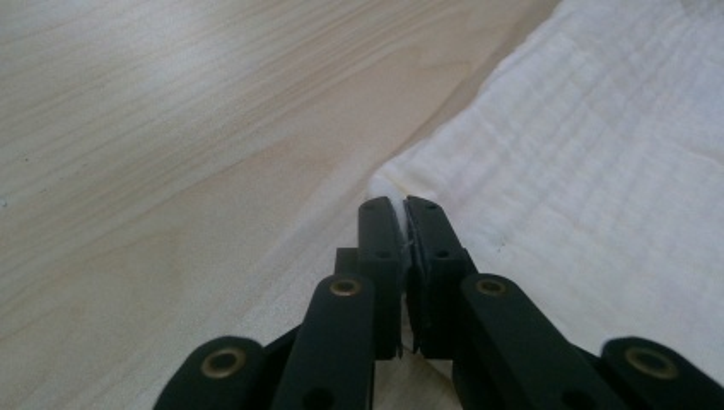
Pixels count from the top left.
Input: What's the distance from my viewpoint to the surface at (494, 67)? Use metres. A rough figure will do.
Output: about 0.16 m
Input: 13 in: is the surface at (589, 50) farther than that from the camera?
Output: no
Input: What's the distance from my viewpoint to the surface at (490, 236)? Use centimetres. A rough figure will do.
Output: about 10 cm
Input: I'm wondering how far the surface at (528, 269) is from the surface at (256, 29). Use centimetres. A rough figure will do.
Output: about 14 cm
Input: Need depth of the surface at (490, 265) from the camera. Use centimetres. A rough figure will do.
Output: about 10 cm
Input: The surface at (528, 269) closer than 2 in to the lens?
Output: no
